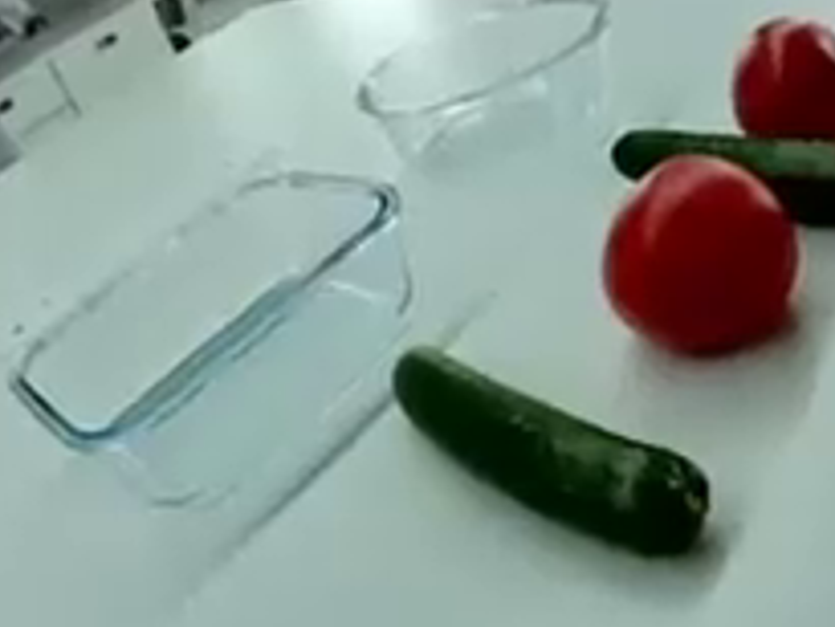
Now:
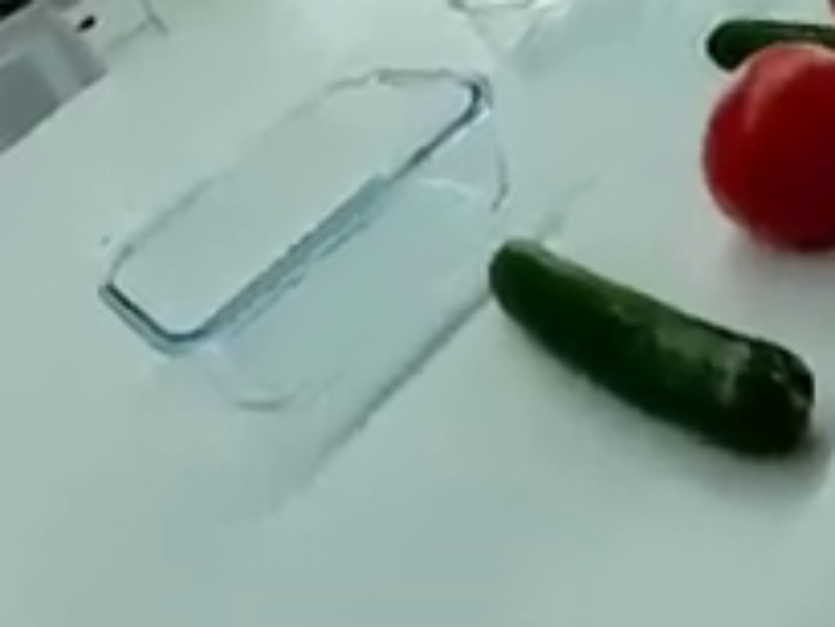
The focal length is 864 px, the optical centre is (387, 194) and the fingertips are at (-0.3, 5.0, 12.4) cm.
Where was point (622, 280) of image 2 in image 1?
[522, 388]
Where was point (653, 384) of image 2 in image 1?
[552, 490]
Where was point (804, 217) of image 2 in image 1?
[700, 325]
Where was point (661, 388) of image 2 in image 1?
[560, 494]
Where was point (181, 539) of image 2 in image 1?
out of view
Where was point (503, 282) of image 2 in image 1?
[406, 389]
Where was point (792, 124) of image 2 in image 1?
[689, 236]
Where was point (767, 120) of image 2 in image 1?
[666, 232]
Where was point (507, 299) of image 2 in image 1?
[410, 405]
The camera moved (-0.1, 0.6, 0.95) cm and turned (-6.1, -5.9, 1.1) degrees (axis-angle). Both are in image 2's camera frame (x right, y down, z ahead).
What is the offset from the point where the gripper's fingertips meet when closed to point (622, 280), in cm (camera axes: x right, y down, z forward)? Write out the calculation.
Match in image 1: (522, 388)
Lens distortion: too large to triangulate
Estimated depth: about 32.9 cm
Right of the camera: about 9.2 cm
Down from the camera: about 3.4 cm
Offset = (right, down, depth) - fingertips = (9.2, 3.4, 32.9) - (-0.3, 5.0, 12.4) = (9.5, -1.6, 20.5) cm
Between the fingers? no
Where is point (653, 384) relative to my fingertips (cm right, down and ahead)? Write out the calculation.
Match in image 1: (552, 490)
Lens distortion: too large to triangulate
Estimated depth: about 24.7 cm
Right of the camera: about 8.0 cm
Down from the camera: about 5.7 cm
Offset = (right, down, depth) - fingertips = (8.0, 5.7, 24.7) - (-0.3, 5.0, 12.4) = (8.3, 0.7, 12.3) cm
Between the fingers? no
